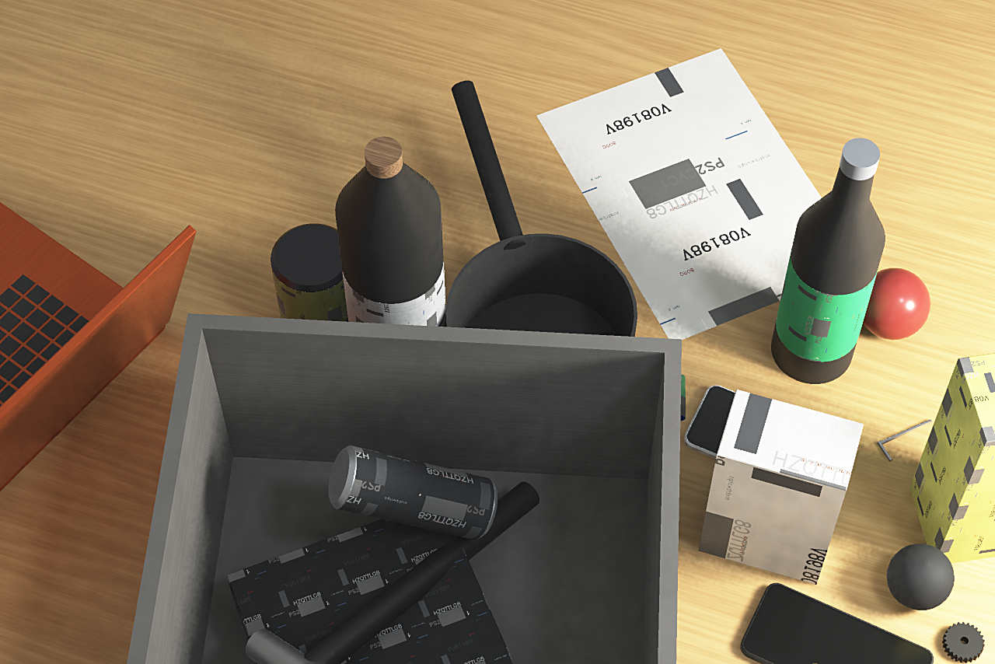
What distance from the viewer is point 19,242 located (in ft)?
6.21

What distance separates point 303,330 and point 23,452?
31.1 centimetres

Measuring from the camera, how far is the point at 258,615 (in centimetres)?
163.6

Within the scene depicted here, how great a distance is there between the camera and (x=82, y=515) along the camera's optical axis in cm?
175.1

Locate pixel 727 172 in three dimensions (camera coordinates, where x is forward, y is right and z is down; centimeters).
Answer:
(194.9, 22.7, -15.8)

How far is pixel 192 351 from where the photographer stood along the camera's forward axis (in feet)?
5.19

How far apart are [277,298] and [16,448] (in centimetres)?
27.1

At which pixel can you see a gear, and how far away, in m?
(965, 636), 1.678 m

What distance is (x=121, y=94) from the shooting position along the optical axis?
6.574 ft

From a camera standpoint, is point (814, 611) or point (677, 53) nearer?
point (814, 611)

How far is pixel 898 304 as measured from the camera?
70.63 inches

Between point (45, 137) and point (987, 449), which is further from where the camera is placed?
point (45, 137)

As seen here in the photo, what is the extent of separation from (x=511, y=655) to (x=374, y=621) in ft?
0.45

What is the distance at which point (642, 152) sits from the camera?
6.440 feet

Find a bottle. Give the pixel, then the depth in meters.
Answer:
(391, 242), 1.614 meters

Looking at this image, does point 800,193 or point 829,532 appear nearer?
point 829,532

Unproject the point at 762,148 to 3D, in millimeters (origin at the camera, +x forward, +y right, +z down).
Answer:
(1964, 264, -182)

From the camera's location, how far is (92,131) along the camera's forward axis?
6.493ft

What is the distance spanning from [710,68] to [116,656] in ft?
2.75
